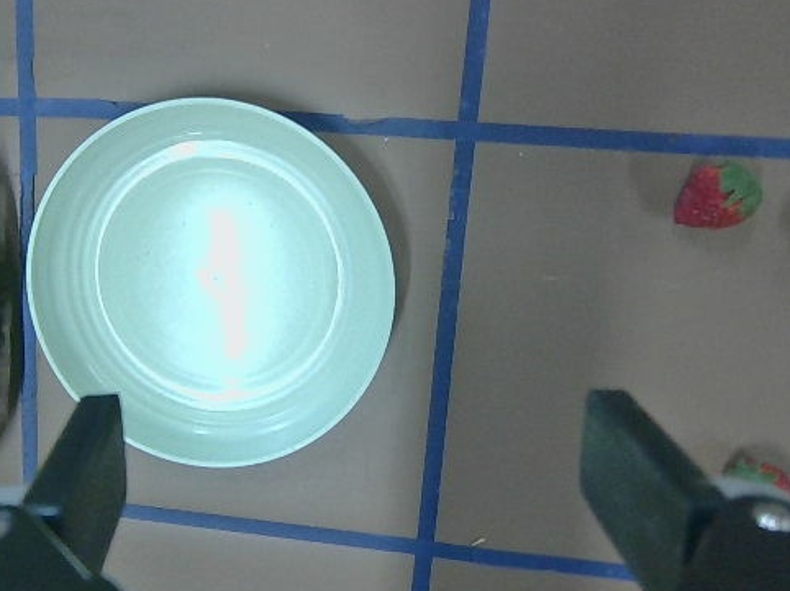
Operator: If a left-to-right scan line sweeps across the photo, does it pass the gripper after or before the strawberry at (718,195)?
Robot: before
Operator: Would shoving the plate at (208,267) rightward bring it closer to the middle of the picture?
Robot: yes
